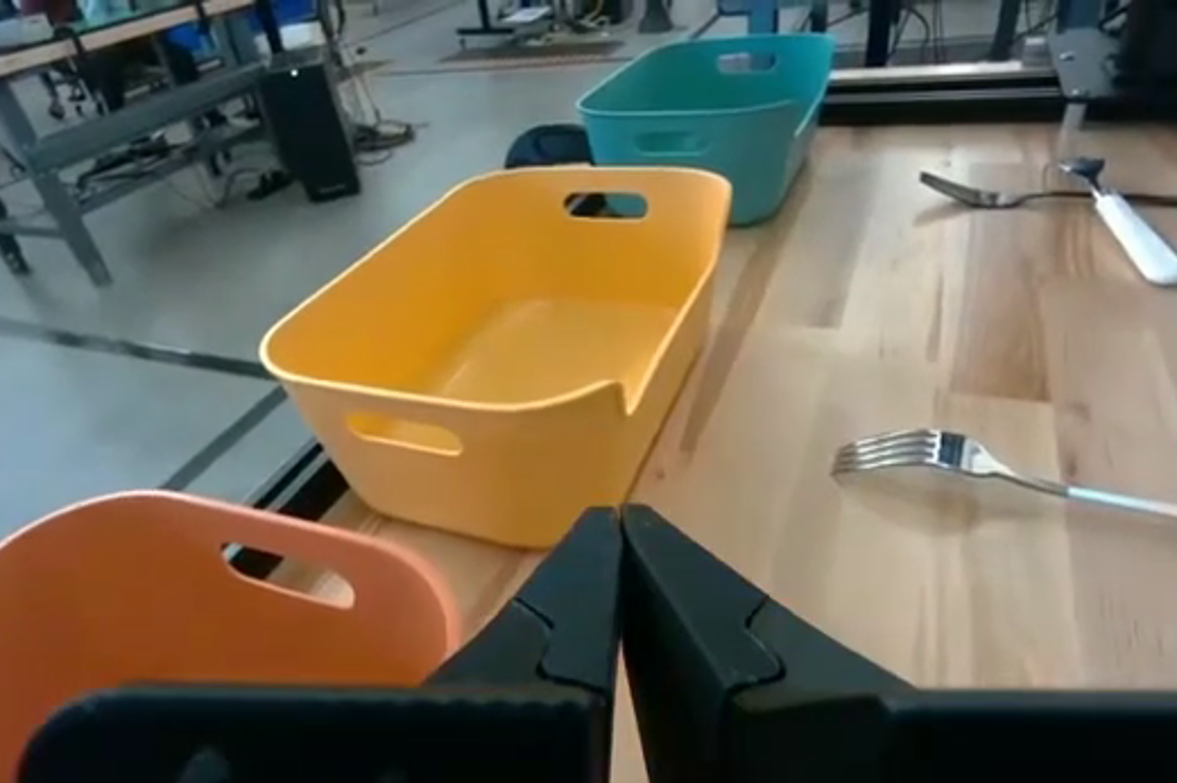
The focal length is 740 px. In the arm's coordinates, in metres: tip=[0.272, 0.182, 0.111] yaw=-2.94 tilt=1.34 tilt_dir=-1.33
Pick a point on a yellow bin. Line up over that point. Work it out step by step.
Yellow bin: at (510, 340)
Spot straight below the gripper: below the picture
Offset right in the picture: about -0.054 m
Offset up in the picture: about 0.272 m
Picture right, in the arm's axes = (cos(yaw), sin(yaw)) = (cos(-2.94), sin(-2.94)) = (-0.980, -0.200)
Picture up, in the arm's axes = (-sin(yaw), cos(yaw)) = (0.200, -0.980)
Move = offset right * picture right + offset up * picture up = -0.054 * (-0.980, -0.200) + 0.272 * (0.200, -0.980) = (0.107, -0.256) m
Target = tip + move = (0.272, 0.182) + (0.107, -0.256) = (0.379, -0.074) m
Length of the move = sqrt(0.107^2 + (-0.256)^2) = 0.277 m
Already lined up (within 0.02 m)? 0.277 >= 0.02, so no
